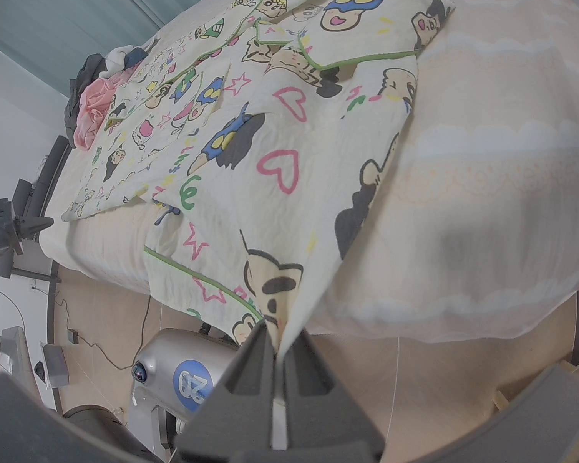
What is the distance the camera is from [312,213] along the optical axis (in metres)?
0.080

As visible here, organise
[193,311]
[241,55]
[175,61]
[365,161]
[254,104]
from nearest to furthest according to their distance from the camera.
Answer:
[365,161], [254,104], [193,311], [241,55], [175,61]

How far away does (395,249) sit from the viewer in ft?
0.271

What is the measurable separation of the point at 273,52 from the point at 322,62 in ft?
0.257

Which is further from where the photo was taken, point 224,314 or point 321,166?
point 224,314

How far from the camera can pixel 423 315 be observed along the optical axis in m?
0.083

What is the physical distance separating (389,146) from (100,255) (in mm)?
311

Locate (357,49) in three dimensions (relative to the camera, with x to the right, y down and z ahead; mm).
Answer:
(43, -106, 88)

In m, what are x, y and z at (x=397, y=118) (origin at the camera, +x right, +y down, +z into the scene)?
(0.051, -0.050, 0.077)

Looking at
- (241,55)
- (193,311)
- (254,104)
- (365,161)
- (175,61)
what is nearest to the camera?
(365,161)

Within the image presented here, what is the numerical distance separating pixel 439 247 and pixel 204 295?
12.9cm

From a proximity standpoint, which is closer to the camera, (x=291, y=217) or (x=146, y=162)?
(x=291, y=217)

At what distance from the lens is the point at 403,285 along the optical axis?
0.269ft

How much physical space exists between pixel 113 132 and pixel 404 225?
1.480 feet

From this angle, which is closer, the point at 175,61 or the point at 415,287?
the point at 415,287

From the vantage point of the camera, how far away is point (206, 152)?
4.45 inches

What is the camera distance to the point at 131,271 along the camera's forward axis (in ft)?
0.524

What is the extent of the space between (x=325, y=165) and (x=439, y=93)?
77 mm

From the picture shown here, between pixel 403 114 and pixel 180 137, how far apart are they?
15.9 centimetres

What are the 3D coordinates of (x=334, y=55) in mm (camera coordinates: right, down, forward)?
(29, -105, 92)

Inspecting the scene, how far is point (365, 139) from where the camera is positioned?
0.076m

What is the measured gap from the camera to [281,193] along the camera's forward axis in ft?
0.269

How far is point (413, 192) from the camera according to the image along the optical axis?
0.080 m
